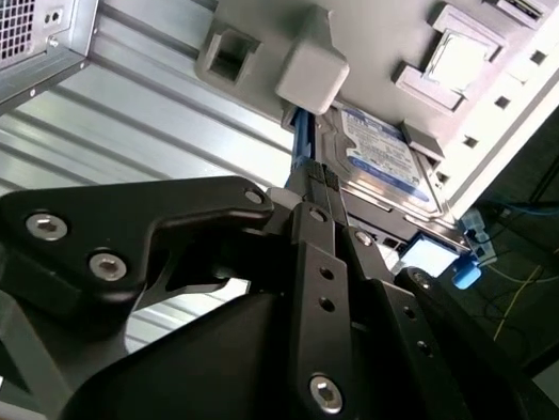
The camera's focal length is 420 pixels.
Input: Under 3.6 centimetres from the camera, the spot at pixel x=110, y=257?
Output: no
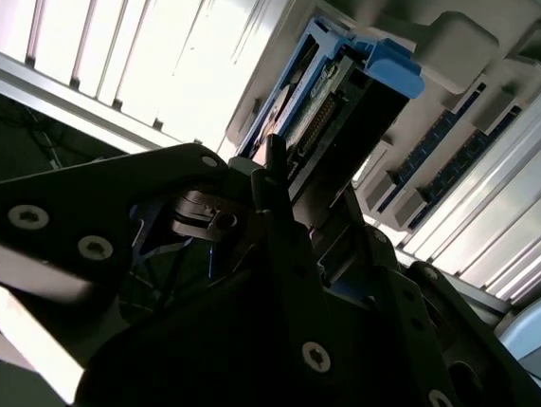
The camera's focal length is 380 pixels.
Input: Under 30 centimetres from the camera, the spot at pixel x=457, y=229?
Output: no
